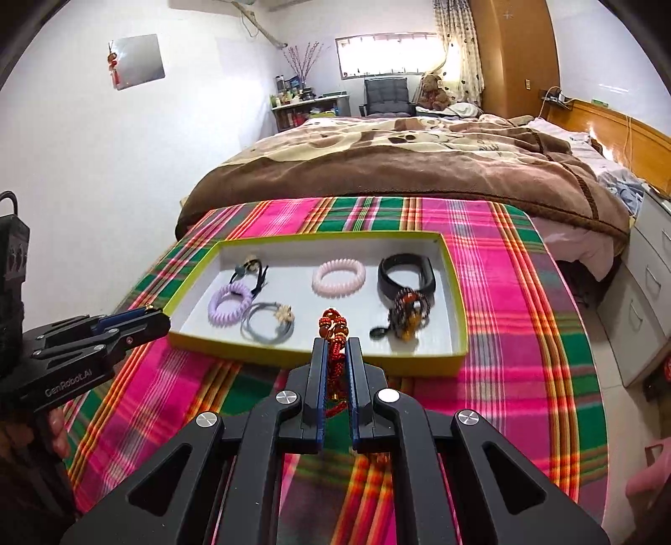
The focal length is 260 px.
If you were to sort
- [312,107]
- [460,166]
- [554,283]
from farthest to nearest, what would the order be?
1. [312,107]
2. [460,166]
3. [554,283]

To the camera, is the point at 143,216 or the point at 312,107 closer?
the point at 143,216

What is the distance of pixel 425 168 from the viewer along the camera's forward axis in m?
0.678

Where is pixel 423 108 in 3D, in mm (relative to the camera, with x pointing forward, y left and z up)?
(1986, -875, 1681)

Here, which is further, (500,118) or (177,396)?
(500,118)

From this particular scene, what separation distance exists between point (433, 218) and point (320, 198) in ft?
0.657

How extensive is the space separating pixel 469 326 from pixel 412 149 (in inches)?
31.84

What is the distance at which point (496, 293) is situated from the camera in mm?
221

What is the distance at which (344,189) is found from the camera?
27.54 inches

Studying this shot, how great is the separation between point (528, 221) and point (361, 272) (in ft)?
0.926

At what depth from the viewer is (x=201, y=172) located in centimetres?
157.7

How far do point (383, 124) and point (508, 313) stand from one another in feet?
4.432

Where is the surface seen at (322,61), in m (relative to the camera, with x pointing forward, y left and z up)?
(2.104, 0.123, 2.450)

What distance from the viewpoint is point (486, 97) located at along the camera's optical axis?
1.708 m

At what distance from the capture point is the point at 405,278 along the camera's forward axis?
256mm

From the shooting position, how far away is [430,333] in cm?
20.2

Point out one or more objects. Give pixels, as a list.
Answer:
- red beaded cord ornament (334, 331)

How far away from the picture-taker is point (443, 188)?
622 mm
